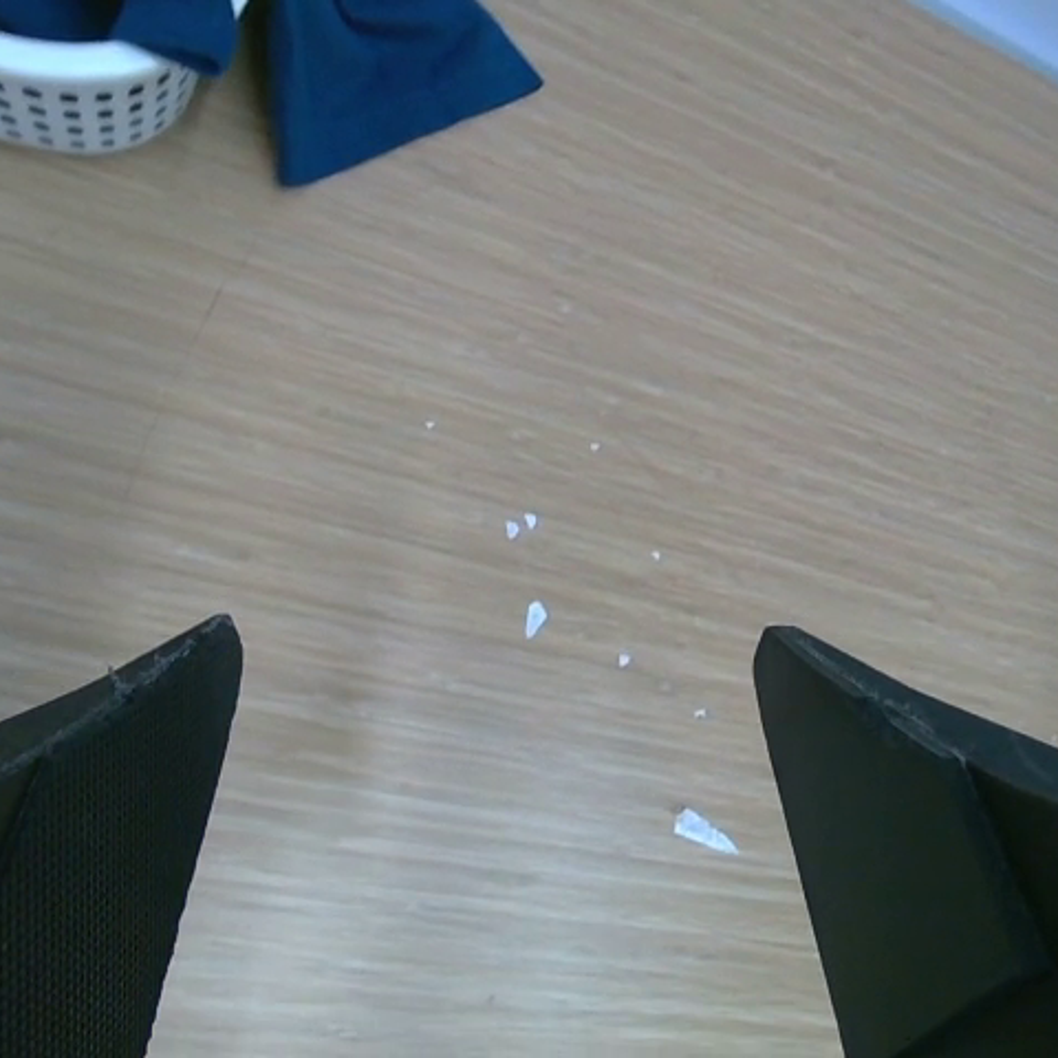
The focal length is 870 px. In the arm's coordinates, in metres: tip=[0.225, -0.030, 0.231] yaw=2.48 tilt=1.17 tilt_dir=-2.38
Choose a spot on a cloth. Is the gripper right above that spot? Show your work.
Cloth: pixel (373, 76)
Spot straight below the gripper: (323, 716)
Gap right in the picture ≈ 0.002 m
Gap up in the picture ≈ 0.294 m
Picture right, in the arm's axes = (cos(yaw), sin(yaw)) = (cos(2.48), sin(2.48)) = (-0.789, 0.614)
Picture up, in the arm's axes = (-sin(yaw), cos(yaw)) = (-0.614, -0.789)
Move = gap right × picture right + gap up × picture up = 0.002 × (-0.789, 0.614) + 0.294 × (-0.614, -0.789) = (-0.182, -0.231) m
Goal = tip + move = (0.225, -0.030) + (-0.182, -0.231) = (0.043, -0.261) m
Length of the move = √((-0.182)² + (-0.231)²) = 0.294 m
Lined up (within 0.02 m)? 0.294 ≥ 0.02, so no
